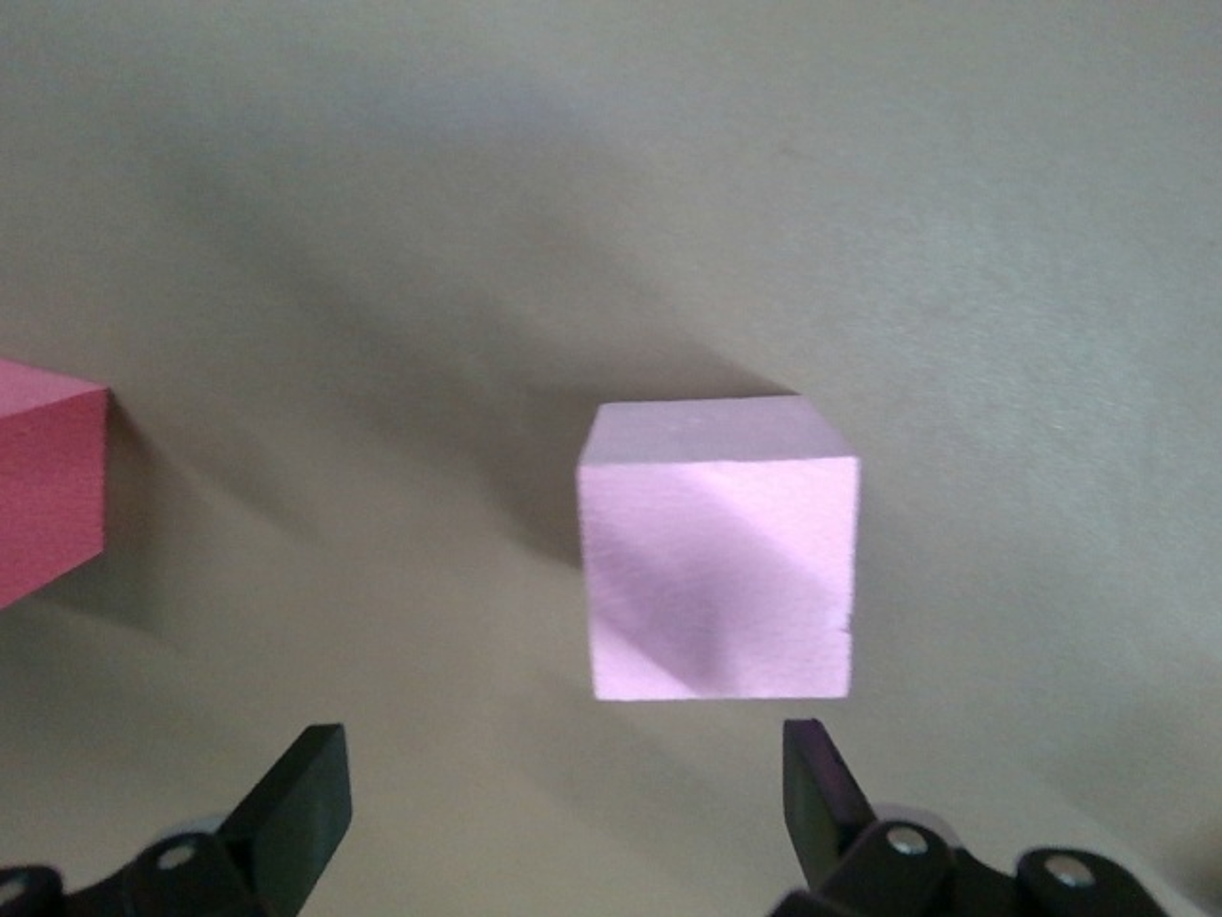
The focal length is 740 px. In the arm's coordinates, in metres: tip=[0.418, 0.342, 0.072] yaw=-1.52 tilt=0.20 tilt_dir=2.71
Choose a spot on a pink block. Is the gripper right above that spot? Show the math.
Pink block: at (718, 505)
Where the gripper would land: (601, 582)
Error right in the image ~ 0.033 m
Error up in the image ~ 0.050 m
Image right, in the arm's axes = (cos(yaw), sin(yaw)) = (cos(-1.52), sin(-1.52)) = (0.051, -0.999)
Image up, in the arm's axes = (-sin(yaw), cos(yaw)) = (0.999, 0.051)
Move = error right * image right + error up * image up = 0.033 * (0.051, -0.999) + 0.050 * (0.999, 0.051) = (0.052, -0.030) m
New position = tip + move = (0.418, 0.342) + (0.052, -0.030) = (0.470, 0.312) m
Distance to move = sqrt(0.052**2 + (-0.030)**2) = 0.060 m
Lined up (within 0.02 m)? 0.060 >= 0.02, so no
